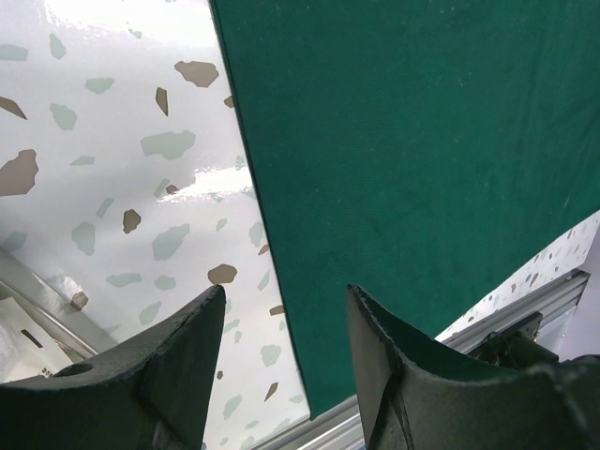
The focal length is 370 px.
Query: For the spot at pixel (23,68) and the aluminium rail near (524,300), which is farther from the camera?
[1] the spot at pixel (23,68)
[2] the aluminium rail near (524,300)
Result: [2]
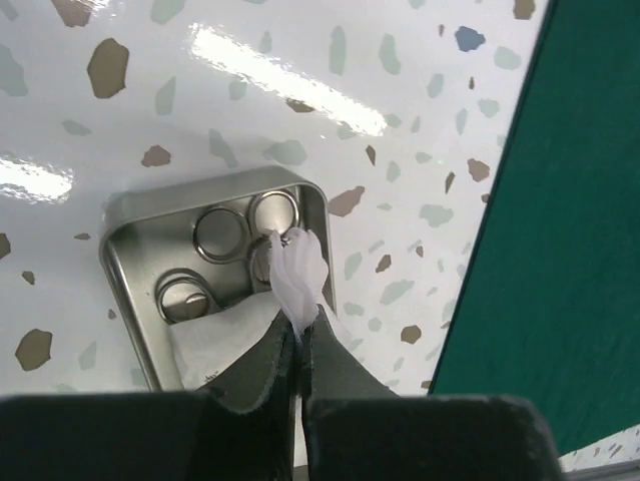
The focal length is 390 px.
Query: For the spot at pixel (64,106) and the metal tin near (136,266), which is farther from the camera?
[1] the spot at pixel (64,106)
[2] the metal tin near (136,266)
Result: [2]
